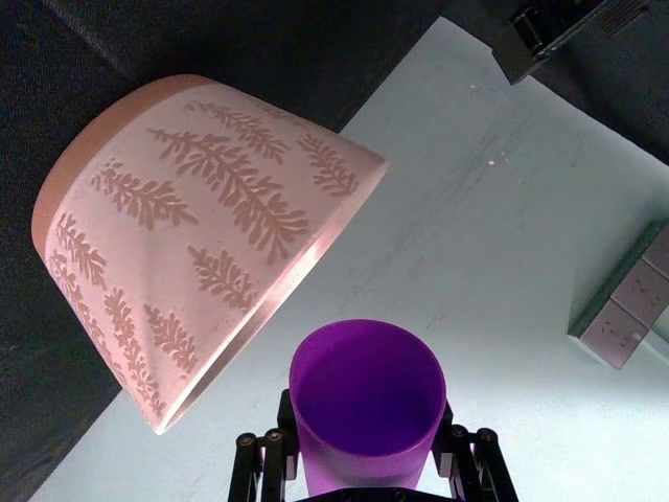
Estimate the real-world distance between the bowl seen at (200, 231) and the cup seen at (366, 402). -> approx. 98 mm
Estimate the real-world distance between pixel (447, 200) and pixel (295, 117). -> approx. 627 mm
Estimate the real-world distance between pixel (298, 62) and pixel (36, 397). -> approx. 255 mm
Estimate the real-world distance between pixel (468, 419) and pixel (645, 242). -> approx. 447 mm
Quick one: the cup seen at (366, 402) nearer the lens than pixel (448, 289)? Yes or no? -> yes
Which of these two is further from the camera: pixel (447, 200), the bowl seen at (200, 231)? -> pixel (447, 200)
Depth of pixel (468, 419) from the viewer? -> approx. 717 mm
